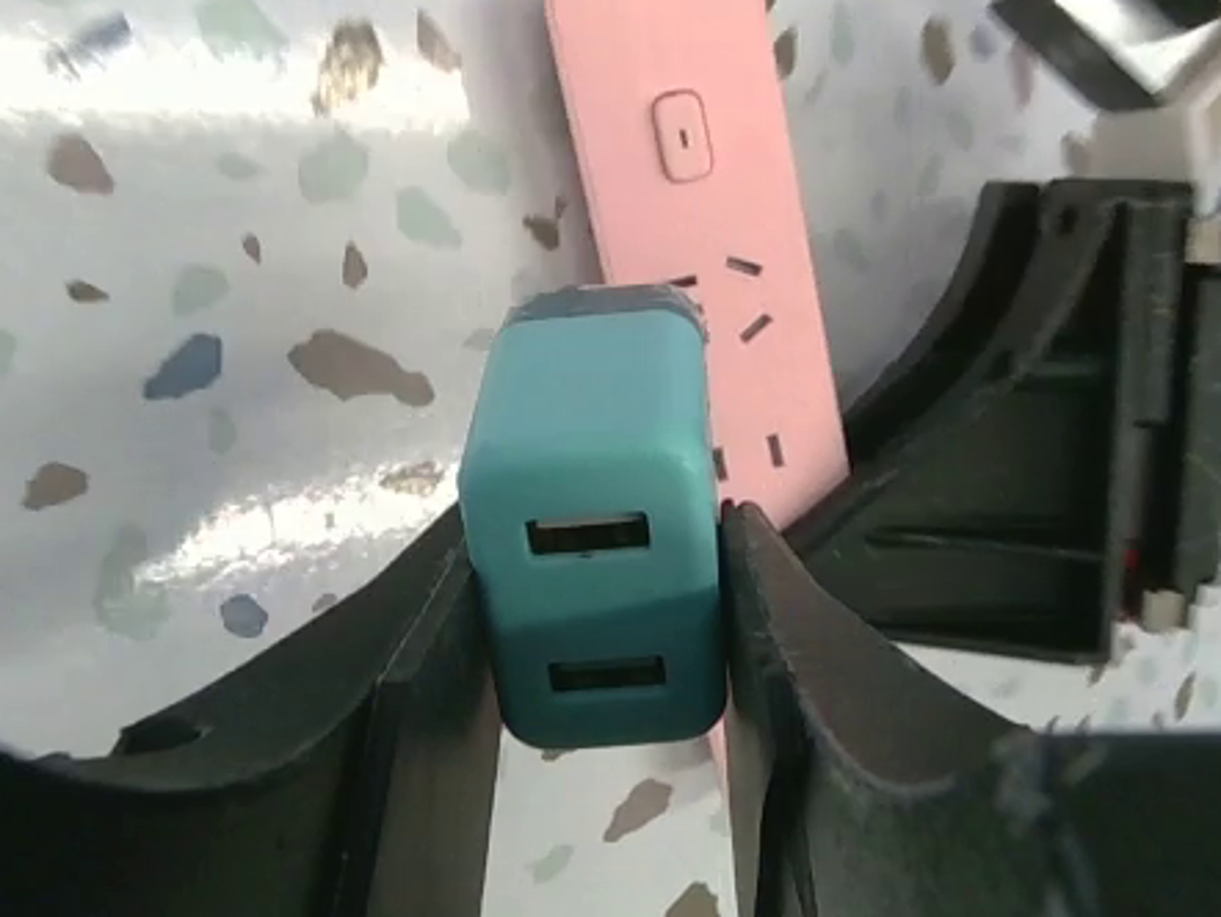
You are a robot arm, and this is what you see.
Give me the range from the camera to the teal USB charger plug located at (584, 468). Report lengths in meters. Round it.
~0.11 m
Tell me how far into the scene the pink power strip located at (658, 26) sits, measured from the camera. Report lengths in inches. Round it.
~9 in
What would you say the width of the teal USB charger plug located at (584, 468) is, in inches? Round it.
~1 in
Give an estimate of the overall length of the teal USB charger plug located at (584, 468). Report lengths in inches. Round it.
~2 in
